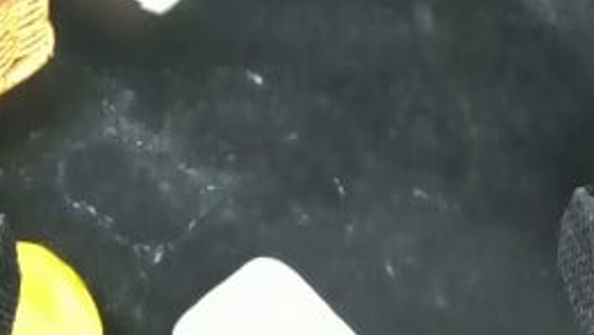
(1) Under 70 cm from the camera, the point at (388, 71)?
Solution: Yes
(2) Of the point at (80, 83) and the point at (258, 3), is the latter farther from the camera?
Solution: Yes
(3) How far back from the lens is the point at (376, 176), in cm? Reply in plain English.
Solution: Roughly 38.5 cm from the viewpoint.
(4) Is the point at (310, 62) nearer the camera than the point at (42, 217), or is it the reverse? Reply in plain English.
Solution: The point at (42, 217) is the nearer one.
